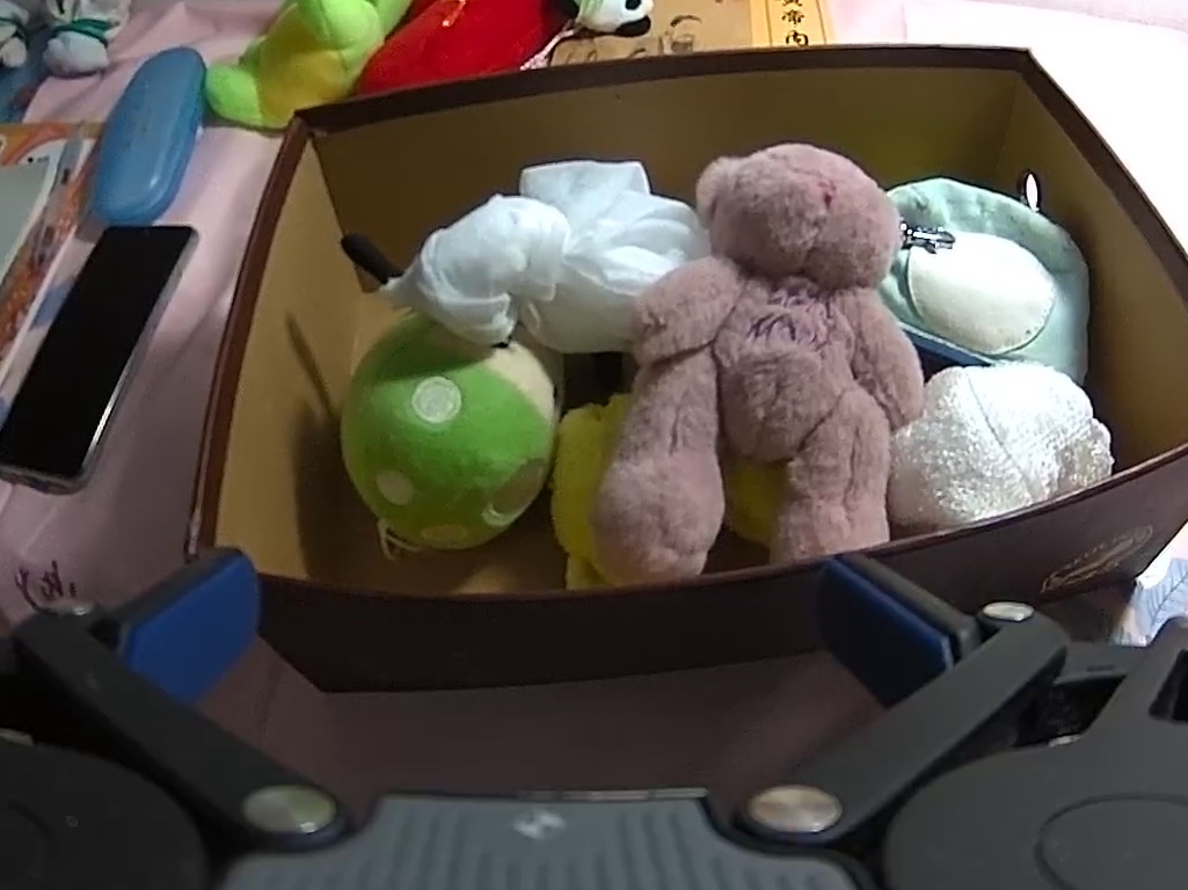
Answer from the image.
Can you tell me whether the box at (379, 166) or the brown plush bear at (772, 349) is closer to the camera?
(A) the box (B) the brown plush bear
B

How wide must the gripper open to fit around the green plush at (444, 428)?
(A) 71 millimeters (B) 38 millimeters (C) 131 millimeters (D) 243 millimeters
A

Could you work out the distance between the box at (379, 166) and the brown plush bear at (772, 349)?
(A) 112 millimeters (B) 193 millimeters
B

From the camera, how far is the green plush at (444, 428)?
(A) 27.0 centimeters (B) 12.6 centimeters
A

